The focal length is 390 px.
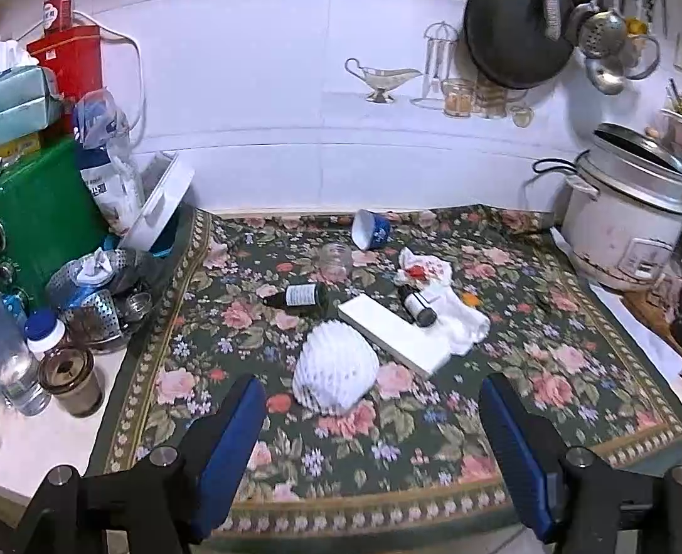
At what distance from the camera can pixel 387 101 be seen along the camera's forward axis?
2.031ft

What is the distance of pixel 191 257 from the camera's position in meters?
0.579

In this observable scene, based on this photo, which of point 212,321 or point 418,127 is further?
point 418,127

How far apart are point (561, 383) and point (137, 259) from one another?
621 mm

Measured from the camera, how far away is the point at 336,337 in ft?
1.354

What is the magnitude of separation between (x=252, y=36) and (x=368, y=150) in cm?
29.2

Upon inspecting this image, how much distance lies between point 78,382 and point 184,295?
0.782 ft

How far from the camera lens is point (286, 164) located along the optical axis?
0.674 m

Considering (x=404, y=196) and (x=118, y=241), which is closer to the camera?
(x=118, y=241)

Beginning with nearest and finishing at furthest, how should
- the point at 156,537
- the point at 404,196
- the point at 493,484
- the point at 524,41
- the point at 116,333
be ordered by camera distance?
1. the point at 156,537
2. the point at 493,484
3. the point at 116,333
4. the point at 524,41
5. the point at 404,196

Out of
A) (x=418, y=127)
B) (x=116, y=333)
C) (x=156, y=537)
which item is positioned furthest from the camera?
(x=418, y=127)

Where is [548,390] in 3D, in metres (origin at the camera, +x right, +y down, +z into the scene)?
(0.258, 0.143, 0.419)

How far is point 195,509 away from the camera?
64 mm

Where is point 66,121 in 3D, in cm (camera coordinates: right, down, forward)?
(-45.2, -25.1, 47.4)

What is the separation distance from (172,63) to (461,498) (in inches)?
29.32

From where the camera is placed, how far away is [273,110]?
0.615 metres

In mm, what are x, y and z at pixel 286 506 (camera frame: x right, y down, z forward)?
(-54, 209, 308)

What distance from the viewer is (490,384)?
0.326ft

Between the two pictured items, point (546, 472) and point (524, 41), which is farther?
point (524, 41)

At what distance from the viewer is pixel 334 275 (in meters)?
0.614

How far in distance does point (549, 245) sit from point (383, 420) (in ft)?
1.665

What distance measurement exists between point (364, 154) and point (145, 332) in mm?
471

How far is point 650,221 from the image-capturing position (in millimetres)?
489
